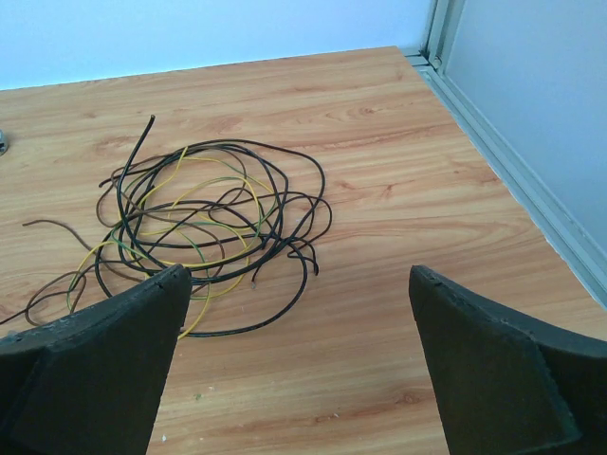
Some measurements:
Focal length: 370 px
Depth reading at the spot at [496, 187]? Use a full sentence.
The spot at [496, 187] has a depth from the camera of 323 millimeters.
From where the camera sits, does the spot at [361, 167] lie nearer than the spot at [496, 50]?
Yes.
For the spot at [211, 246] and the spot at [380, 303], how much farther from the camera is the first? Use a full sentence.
Relative to the spot at [380, 303], the spot at [211, 246] is further back by 38 millimeters.
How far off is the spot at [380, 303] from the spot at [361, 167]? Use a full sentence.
A string stretched from the spot at [361, 167] to the spot at [380, 303] would measure 144 millimeters.
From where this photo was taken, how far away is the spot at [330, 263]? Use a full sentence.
In this image, the depth of the spot at [330, 263] is roughly 276 millimeters.
